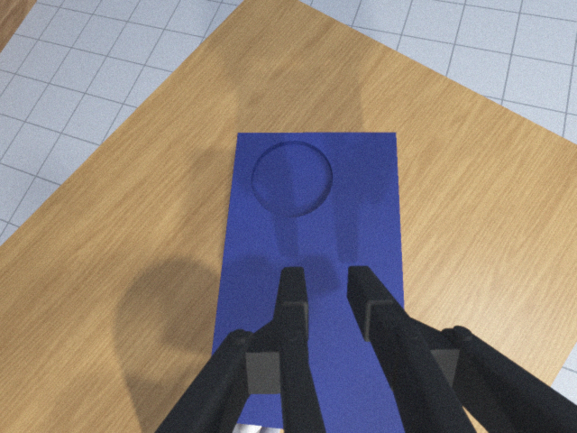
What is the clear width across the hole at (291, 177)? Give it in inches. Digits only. 2
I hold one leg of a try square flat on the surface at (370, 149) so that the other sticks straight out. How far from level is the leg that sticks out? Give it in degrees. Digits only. 90
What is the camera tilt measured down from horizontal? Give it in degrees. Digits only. 76
